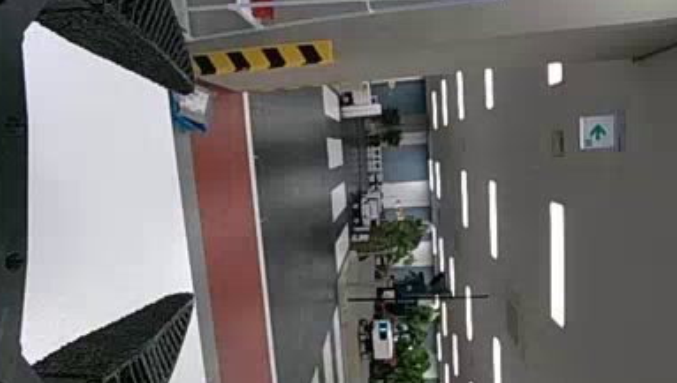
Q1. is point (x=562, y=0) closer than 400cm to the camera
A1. yes

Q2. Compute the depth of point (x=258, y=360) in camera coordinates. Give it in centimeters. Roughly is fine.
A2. ~310cm

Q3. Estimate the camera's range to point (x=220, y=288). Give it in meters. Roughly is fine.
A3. ~2.55m

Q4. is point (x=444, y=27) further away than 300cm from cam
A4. no

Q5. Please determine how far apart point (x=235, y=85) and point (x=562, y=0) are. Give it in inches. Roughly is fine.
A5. ~74in

